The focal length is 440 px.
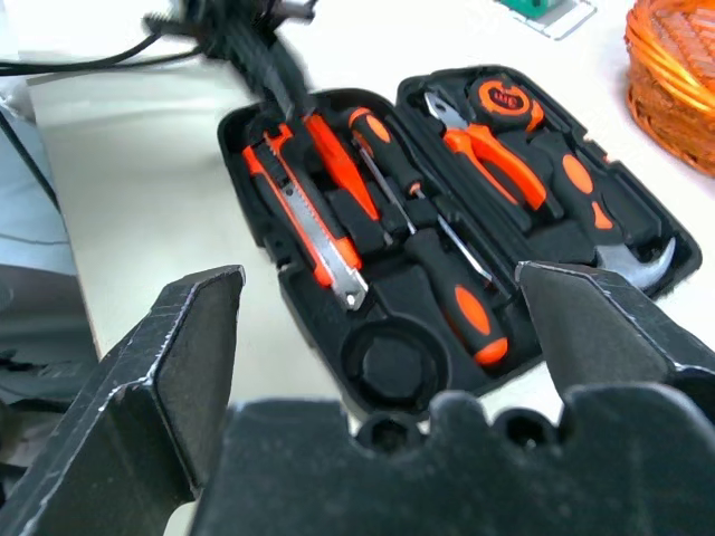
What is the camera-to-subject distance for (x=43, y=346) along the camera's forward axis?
1.398 feet

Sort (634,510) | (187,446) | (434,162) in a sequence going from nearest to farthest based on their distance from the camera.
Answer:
(634,510) < (187,446) < (434,162)

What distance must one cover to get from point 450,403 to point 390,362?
0.18 m

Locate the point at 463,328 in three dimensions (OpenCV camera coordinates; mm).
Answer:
(62, 35, 247)

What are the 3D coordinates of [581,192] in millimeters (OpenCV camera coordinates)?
(162, -52, 309)

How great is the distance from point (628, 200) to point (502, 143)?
3.85 inches

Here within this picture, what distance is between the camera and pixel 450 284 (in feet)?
0.86

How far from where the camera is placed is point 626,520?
0.131 feet

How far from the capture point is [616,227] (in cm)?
29.9

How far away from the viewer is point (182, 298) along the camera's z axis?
7.2 centimetres

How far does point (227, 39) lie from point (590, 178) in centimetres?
26.1

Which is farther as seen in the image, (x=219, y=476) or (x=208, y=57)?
(x=208, y=57)

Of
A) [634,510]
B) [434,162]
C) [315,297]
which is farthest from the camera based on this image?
[434,162]

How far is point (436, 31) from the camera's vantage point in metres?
0.49

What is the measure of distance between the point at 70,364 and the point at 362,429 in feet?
1.63

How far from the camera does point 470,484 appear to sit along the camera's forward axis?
4.3 centimetres

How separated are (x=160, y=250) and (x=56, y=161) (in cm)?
11.2

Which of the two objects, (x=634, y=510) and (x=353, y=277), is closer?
(x=634, y=510)

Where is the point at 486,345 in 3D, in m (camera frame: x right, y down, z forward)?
(0.074, 0.043, 0.240)

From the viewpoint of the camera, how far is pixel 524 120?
33.8cm

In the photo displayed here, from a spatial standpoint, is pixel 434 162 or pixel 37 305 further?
pixel 37 305

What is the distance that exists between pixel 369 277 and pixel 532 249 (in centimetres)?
10.8

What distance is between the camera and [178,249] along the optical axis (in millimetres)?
277
